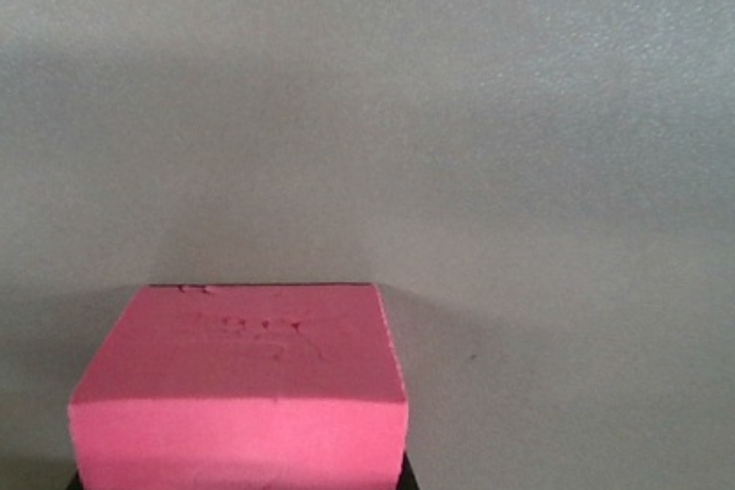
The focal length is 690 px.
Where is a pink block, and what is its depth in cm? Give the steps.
Pixel: (240, 412)
Edges: (79, 462), (400, 462)
Apparent size = 400 - 79 = 321 px
Real size ≈ 5.8 cm
Depth = focal length · real size / apparent size = 690 · 5.8 / 321 = 12.5 cm
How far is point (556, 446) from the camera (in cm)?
18.5
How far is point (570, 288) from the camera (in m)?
0.176
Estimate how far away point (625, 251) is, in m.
0.173
